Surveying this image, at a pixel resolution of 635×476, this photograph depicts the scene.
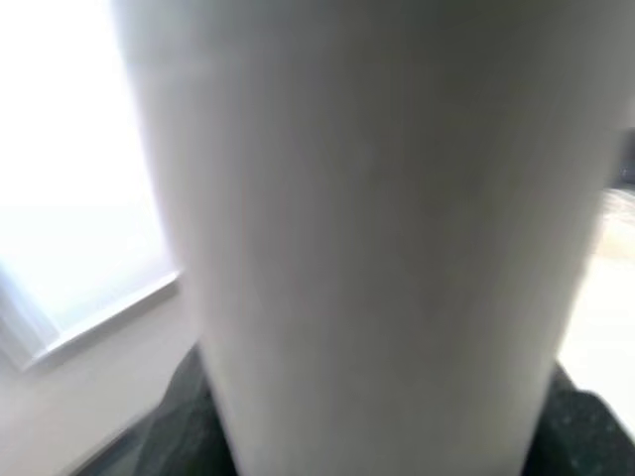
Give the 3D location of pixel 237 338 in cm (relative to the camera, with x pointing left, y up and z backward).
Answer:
(1.2, -1.6, -6.2)

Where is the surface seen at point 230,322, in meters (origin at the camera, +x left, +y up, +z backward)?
(0.013, -0.014, -0.062)

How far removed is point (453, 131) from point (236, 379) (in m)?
0.05

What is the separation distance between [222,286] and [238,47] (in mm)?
32

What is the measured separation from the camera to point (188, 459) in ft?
0.20

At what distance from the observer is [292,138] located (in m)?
0.05

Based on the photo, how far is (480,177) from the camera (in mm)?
49

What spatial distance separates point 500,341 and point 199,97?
52 mm

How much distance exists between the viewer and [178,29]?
4.9cm

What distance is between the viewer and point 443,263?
0.05 meters

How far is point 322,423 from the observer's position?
0.212ft

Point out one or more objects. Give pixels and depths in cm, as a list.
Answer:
- leg (377, 239): 5.1 cm

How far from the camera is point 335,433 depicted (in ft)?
0.21

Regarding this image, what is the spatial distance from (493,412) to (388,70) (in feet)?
0.17

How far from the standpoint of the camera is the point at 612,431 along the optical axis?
60 millimetres
